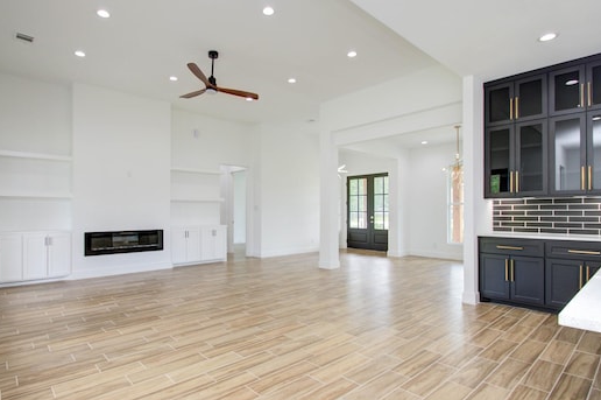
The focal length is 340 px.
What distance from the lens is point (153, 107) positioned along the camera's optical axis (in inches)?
268

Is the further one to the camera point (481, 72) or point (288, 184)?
point (288, 184)

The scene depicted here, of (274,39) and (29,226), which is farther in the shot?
(29,226)

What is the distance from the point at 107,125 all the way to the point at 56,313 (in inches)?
145

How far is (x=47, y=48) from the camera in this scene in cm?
457

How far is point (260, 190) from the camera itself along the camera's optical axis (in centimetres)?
880

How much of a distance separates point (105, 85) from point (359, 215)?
7.75 meters

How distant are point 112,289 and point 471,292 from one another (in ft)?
16.9

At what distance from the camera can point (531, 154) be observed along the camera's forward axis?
4.58 meters

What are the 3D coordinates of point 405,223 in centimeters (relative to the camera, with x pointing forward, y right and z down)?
(986, 291, 66)

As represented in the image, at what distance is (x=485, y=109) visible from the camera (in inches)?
193

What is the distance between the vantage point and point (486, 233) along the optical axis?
480cm

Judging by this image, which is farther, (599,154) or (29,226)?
(29,226)

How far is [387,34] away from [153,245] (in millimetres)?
5459

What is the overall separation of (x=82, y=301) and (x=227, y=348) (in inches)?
106

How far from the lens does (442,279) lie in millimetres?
6286

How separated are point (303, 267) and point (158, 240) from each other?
3.04 meters

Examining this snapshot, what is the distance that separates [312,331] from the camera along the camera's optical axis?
341 cm

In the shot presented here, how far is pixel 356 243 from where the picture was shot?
11.0 metres

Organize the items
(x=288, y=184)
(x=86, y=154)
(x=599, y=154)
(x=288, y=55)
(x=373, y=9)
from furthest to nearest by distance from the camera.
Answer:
(x=288, y=184) → (x=86, y=154) → (x=288, y=55) → (x=599, y=154) → (x=373, y=9)

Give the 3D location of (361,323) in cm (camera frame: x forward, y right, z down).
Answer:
(370, 64, 132)

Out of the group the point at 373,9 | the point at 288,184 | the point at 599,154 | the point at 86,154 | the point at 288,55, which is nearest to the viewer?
the point at 373,9

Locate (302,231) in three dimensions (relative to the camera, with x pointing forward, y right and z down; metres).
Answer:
(9.81, 0.02, 0.91)
